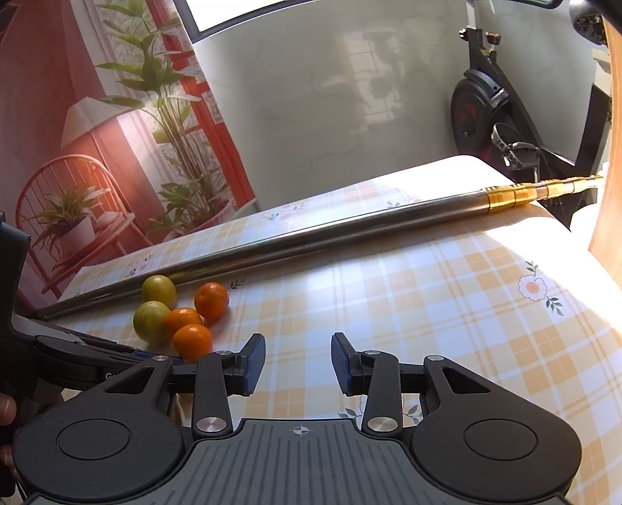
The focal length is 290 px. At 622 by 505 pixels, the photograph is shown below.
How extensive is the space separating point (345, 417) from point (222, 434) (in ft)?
0.50

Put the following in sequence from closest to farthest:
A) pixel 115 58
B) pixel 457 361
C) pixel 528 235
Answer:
pixel 457 361
pixel 528 235
pixel 115 58

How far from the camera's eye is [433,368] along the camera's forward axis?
0.266ft

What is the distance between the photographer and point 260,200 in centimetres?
147.8

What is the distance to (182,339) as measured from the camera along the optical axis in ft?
0.82

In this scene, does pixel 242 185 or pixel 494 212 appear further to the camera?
pixel 242 185

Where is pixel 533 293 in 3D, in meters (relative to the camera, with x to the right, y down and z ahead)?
(0.205, 0.018, 0.193)

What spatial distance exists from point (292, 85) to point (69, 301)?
1.20m

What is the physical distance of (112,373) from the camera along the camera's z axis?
12.3 cm

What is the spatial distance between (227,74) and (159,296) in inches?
46.96

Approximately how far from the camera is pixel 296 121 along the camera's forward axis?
122.3 centimetres

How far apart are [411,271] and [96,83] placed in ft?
3.60

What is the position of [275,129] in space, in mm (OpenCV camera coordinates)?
(-114, -672, 1245)

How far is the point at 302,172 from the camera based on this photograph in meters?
1.39

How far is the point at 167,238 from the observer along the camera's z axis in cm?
105.5

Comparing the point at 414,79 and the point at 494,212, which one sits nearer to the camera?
the point at 494,212

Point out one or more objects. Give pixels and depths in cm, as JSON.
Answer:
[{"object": "exercise bike", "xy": [501, 129], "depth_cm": 52.1}]

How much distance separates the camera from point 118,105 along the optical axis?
74.4 cm
